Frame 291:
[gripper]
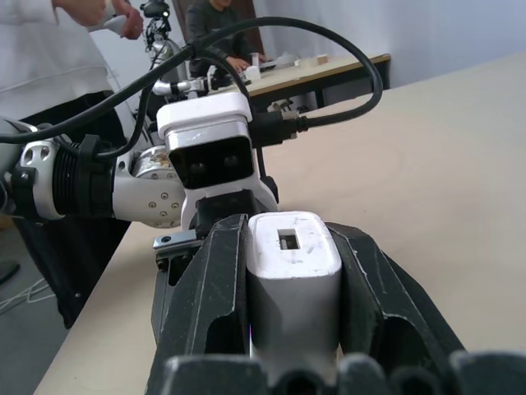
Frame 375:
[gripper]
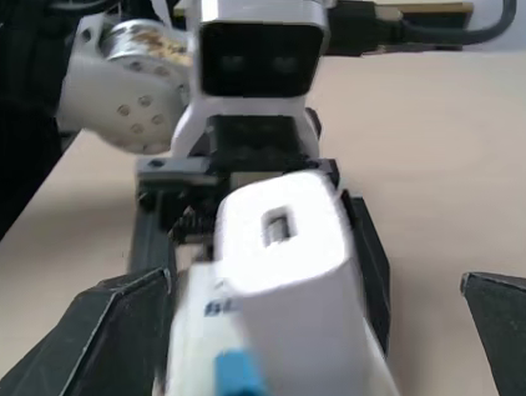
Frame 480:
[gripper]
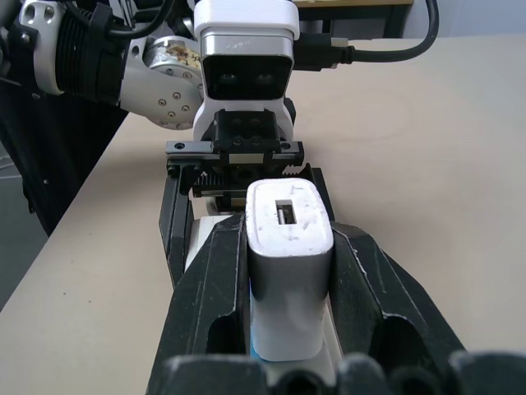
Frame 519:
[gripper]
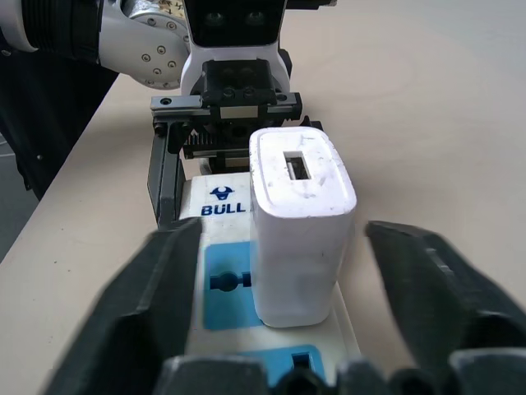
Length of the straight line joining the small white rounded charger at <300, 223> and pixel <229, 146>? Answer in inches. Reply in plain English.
Straight line: 4.2 inches.
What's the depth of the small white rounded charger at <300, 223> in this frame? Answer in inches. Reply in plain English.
Close to 3.5 inches.
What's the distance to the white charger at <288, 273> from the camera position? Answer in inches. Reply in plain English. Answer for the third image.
The camera is 3.2 inches from the white charger at <288, 273>.
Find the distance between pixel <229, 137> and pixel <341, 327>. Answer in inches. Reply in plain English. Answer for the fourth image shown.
roughly 4.5 inches
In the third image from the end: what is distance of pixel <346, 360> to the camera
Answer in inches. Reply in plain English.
It's 3.9 inches away.
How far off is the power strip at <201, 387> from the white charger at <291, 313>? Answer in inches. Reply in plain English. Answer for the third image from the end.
Estimated: 2.0 inches.
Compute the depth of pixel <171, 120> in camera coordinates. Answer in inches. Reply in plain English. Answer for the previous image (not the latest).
That's 9.7 inches.
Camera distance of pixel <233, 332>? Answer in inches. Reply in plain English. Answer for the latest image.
4.4 inches or so.
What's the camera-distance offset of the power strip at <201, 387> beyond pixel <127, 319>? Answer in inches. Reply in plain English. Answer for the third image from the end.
My estimate is 2.0 inches.
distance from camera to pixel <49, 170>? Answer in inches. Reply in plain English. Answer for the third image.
The depth is 30.2 inches.
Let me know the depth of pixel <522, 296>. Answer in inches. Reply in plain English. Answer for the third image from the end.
It's roughly 3.1 inches from the lens.
